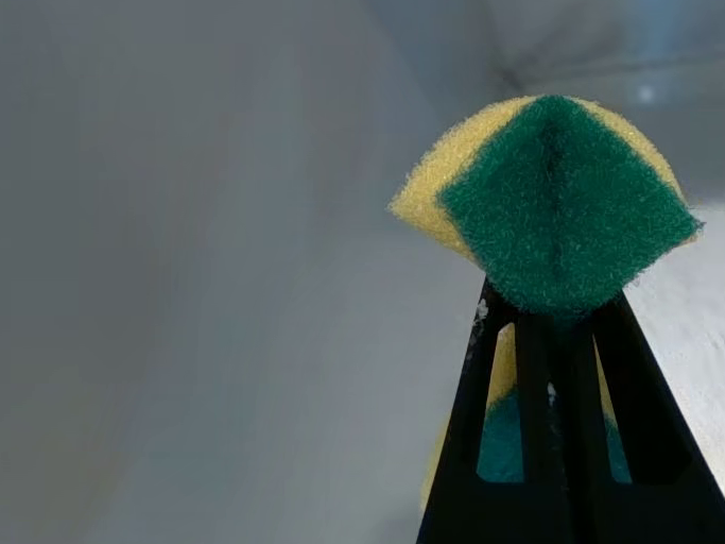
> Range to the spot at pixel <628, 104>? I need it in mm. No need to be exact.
Around 574 mm
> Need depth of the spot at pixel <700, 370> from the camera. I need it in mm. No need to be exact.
Around 458 mm
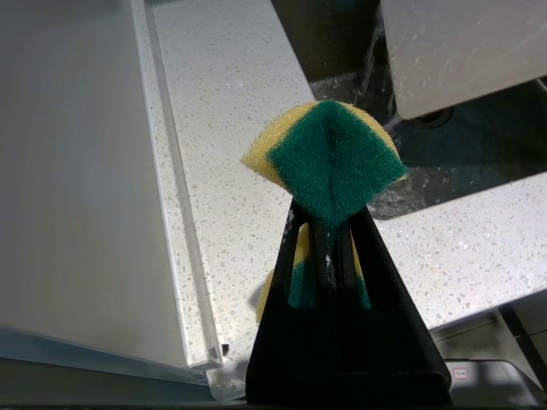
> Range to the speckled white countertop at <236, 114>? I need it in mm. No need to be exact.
Around 408 mm
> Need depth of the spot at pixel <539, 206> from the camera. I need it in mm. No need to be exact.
Around 324 mm
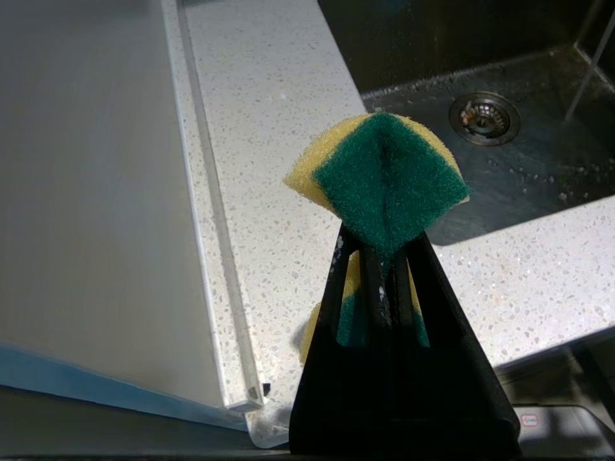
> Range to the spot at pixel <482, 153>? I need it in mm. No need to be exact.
Around 647 mm
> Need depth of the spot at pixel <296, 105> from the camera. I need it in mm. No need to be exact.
Around 426 mm
